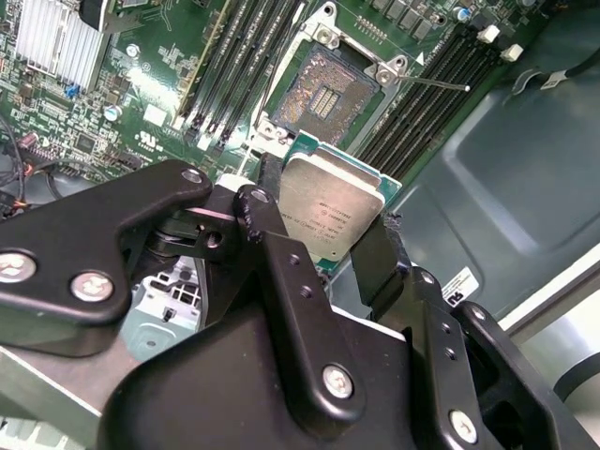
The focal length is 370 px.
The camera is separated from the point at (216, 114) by 25 cm.
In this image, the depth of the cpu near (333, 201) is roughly 14 cm.
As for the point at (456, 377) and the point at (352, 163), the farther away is the point at (352, 163).
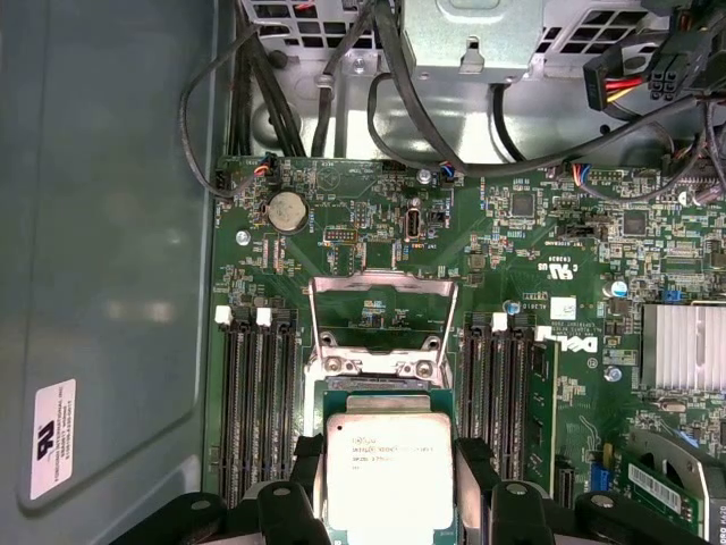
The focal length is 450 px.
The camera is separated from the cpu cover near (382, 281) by 23 cm.
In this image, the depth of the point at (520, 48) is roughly 15 cm.
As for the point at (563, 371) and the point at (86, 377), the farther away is the point at (563, 371).
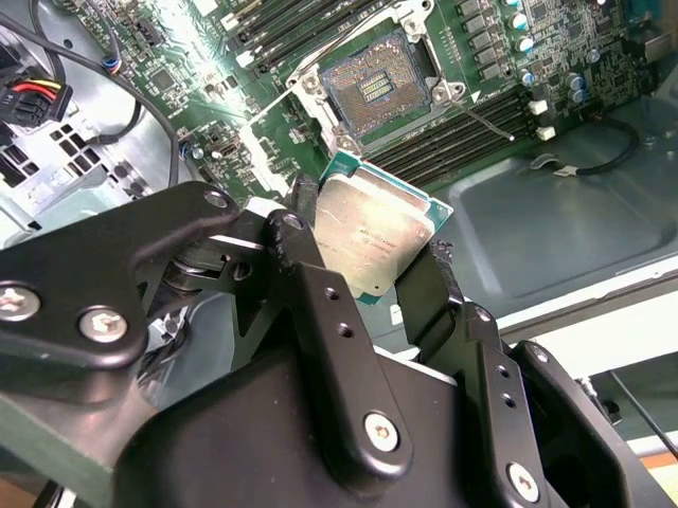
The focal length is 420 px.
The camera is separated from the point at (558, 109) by 28 cm.
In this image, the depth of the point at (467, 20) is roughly 25 cm.
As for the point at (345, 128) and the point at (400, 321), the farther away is the point at (345, 128).
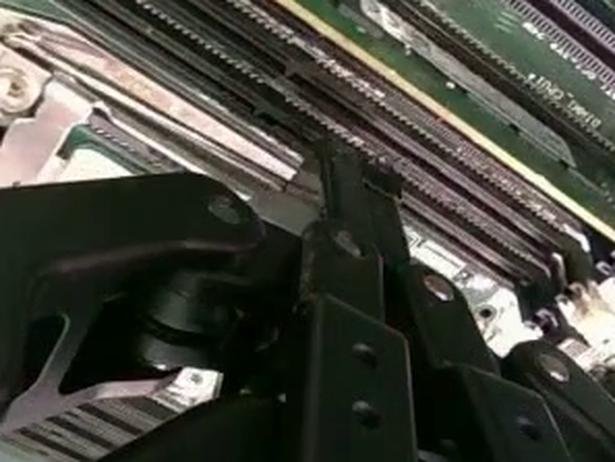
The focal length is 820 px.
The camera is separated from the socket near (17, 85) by 16 cm.
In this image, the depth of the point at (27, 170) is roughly 17 cm.
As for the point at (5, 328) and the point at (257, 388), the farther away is the point at (257, 388).
